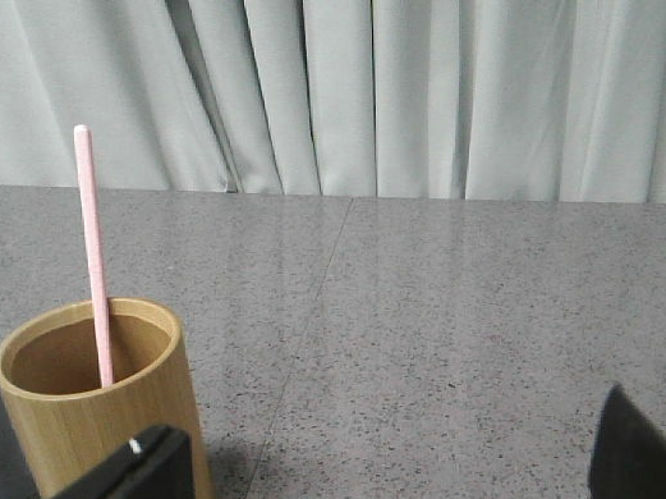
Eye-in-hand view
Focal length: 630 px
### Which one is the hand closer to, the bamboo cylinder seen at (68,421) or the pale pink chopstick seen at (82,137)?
bamboo cylinder

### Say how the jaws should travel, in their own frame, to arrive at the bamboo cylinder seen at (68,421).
13.4 cm to the left, then 7.5 cm down, then 13.4 cm forward

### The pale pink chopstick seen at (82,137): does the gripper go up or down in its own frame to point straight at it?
up

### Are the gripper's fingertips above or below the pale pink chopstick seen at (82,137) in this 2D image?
below

